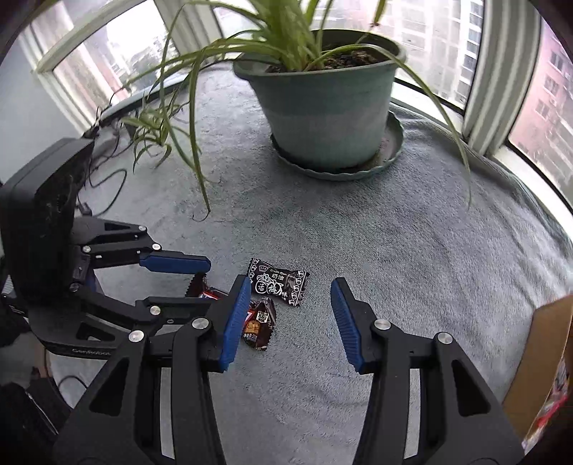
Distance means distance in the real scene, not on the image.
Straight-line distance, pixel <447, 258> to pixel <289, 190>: 161 mm.
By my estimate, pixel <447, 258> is 151 mm from the camera.
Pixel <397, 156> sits 191 mm from the camera.
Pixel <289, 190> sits 216 mm from the camera.
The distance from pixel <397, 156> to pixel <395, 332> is 176 mm.
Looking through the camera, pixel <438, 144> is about 206 mm away.
